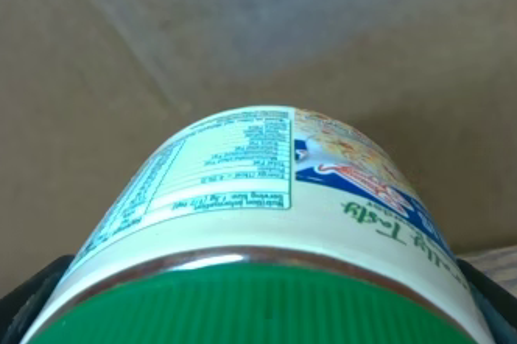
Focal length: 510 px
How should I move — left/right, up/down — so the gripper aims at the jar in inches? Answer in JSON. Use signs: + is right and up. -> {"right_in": 0.0, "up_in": 1.1}
